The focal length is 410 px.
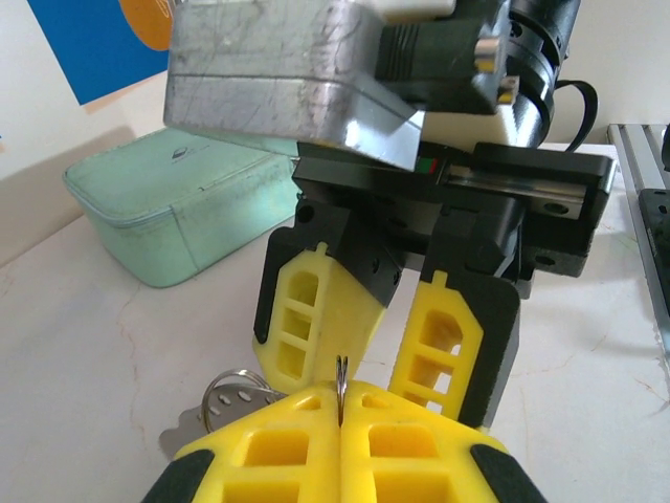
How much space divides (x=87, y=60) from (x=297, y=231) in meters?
0.687

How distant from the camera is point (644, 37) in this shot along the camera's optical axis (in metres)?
0.544

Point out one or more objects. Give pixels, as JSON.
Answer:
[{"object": "thin silver keyring wire", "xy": [340, 376]}]

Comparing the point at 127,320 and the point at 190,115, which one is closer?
the point at 190,115

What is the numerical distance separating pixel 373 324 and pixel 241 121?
0.108 metres

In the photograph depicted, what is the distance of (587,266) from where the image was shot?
1.243ft

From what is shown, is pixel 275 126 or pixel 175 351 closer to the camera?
pixel 275 126

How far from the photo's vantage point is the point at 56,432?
12.30 inches

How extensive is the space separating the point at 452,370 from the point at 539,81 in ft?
0.332

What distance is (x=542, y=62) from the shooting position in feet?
0.463

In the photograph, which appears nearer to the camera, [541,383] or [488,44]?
[488,44]

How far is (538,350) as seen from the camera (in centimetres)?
31.4

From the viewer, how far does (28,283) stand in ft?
1.580

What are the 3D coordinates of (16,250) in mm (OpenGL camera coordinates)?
(-449, 0, -572)

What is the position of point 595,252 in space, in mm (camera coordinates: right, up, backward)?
(251, -1, -395)

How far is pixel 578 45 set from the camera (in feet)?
1.886

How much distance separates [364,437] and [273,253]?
7.5 centimetres

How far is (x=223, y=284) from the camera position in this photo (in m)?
0.431
